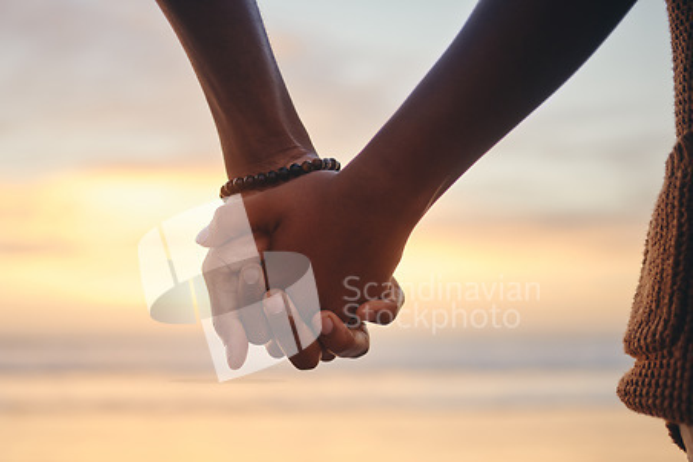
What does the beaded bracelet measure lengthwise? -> 6.8 cm.
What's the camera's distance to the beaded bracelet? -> 72.5 cm.
